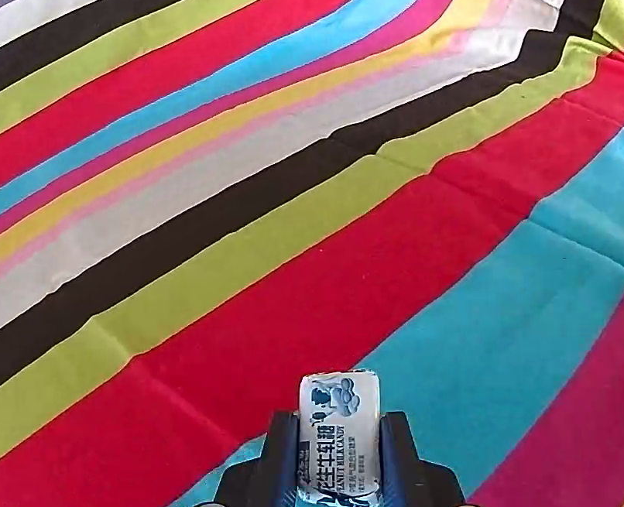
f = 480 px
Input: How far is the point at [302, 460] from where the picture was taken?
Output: 10.5 cm from the camera.
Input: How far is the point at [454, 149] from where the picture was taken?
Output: 28.8 cm from the camera.
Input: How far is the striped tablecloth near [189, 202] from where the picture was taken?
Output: 28.5 cm from the camera.
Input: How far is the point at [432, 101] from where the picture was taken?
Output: 35.8 cm from the camera.
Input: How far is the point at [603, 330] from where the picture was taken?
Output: 16.3 cm from the camera.
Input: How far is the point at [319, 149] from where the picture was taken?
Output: 31.1 cm from the camera.
